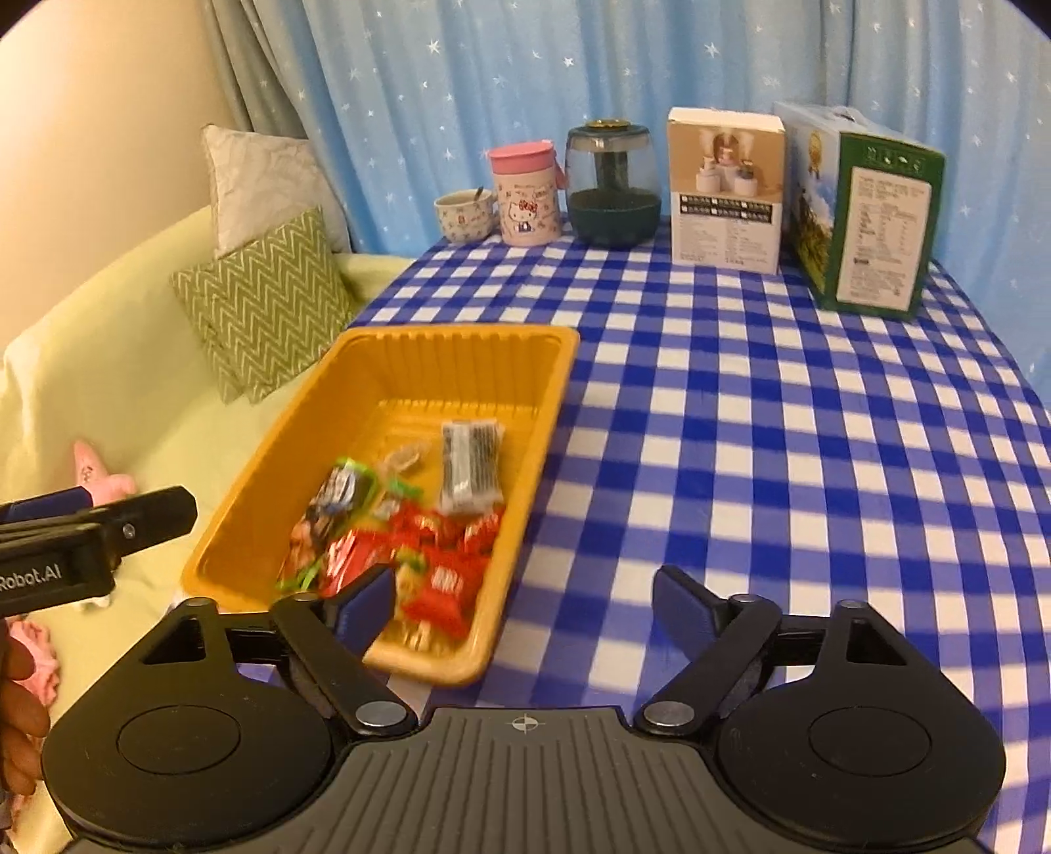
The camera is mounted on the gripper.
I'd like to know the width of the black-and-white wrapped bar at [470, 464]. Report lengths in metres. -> about 0.040 metres
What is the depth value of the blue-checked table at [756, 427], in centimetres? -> about 35.8 centimetres
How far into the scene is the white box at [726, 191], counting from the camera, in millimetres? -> about 470 millimetres
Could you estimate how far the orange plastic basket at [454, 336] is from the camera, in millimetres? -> about 394 millimetres
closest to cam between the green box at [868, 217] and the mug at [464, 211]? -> the green box
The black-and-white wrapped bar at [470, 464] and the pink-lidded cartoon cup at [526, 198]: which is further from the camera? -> the pink-lidded cartoon cup
